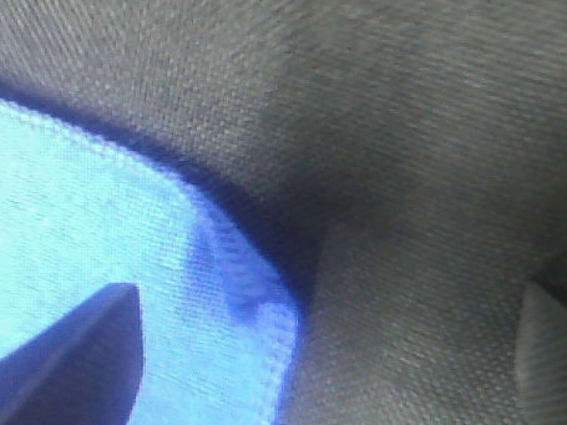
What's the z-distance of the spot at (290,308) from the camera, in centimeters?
Roughly 13 cm.
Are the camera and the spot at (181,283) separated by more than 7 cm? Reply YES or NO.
YES.
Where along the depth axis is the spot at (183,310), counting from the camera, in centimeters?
Roughly 14 cm.
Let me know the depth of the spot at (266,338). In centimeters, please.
Roughly 14 cm.
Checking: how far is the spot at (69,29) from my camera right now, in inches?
Roughly 5 in.
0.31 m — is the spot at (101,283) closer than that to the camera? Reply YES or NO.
YES.
